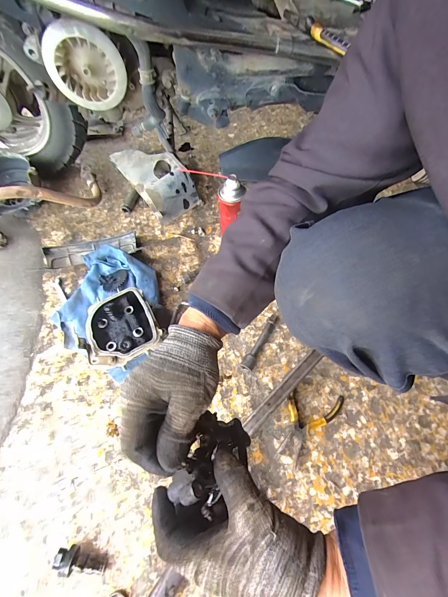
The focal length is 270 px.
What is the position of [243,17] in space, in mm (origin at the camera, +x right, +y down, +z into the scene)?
(33, -461, 449)

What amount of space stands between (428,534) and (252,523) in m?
0.12

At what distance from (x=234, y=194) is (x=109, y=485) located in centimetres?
55.9

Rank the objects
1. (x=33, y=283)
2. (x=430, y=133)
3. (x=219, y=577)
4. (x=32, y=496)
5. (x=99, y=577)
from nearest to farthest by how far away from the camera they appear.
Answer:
(x=430, y=133) < (x=219, y=577) < (x=99, y=577) < (x=32, y=496) < (x=33, y=283)

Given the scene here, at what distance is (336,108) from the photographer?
24.0cm

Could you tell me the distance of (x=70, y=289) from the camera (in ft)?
2.05

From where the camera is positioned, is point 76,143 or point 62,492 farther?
point 76,143

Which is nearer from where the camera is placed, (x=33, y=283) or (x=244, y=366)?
(x=244, y=366)

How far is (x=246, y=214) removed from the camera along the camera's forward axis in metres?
0.29

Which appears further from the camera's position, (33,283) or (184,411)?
(33,283)

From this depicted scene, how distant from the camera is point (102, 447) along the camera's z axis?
479mm

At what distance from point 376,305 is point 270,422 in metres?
0.39

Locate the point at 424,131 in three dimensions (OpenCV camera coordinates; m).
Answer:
(0.122, -0.102, 0.167)

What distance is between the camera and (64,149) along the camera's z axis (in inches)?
27.58

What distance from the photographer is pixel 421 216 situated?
20.1 centimetres

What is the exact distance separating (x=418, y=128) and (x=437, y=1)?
56 mm

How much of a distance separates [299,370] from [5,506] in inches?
20.96

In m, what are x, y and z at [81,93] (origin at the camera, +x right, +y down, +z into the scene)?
(-0.261, -0.376, 0.504)

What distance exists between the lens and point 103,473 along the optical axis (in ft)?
1.52

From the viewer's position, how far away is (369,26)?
0.635ft

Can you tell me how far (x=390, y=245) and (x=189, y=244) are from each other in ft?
1.77

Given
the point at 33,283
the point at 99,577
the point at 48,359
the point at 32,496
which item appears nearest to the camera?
the point at 99,577

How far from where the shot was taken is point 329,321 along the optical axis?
0.608 ft
